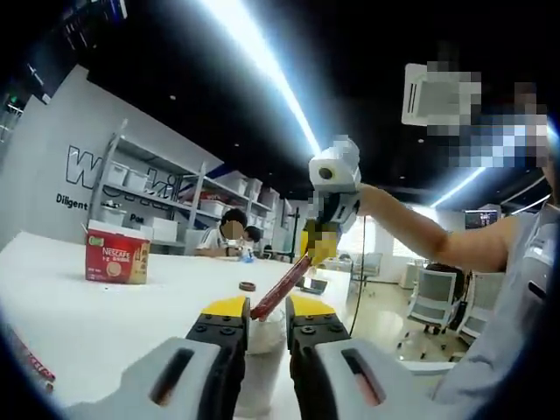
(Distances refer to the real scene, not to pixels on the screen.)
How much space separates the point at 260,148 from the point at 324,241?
11.322 feet

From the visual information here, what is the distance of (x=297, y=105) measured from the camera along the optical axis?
1.958 m

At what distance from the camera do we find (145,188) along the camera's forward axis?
93.28 inches

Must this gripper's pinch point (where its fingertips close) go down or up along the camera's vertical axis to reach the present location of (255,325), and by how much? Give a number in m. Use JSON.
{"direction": "down", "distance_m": 0.073}

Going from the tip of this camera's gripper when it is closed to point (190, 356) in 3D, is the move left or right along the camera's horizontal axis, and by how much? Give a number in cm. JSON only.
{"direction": "left", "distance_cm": 2.7}

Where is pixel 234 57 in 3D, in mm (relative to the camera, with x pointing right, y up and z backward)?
(-419, 1641, -1410)

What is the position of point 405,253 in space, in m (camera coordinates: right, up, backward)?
(3.683, -1.150, -4.093)

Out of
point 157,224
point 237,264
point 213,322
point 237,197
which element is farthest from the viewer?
point 237,197

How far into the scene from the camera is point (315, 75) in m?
1.574

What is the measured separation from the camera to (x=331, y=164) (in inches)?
10.00

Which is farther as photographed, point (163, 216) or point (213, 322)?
point (163, 216)

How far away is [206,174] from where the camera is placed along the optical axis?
11.895 ft

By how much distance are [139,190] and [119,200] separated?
1.854 feet

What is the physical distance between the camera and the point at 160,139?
2.518 meters

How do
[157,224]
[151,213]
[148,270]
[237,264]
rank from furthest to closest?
[151,213] > [157,224] > [237,264] > [148,270]

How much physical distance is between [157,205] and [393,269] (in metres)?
5.761

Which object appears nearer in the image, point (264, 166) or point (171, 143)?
point (171, 143)

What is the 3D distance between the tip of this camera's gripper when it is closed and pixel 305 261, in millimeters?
122

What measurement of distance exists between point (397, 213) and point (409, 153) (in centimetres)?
326.9

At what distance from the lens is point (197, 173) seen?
2673 mm

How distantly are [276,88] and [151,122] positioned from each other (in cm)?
207.3

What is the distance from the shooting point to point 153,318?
32.2 centimetres

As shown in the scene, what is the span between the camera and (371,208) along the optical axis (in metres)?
0.310

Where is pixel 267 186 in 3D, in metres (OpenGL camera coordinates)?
(-0.184, 0.736, -5.363)

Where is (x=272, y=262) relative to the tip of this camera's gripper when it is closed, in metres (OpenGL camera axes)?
(-0.009, -0.493, -1.805)

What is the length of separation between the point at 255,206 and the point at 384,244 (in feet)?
12.471

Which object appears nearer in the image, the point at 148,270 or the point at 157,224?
the point at 148,270
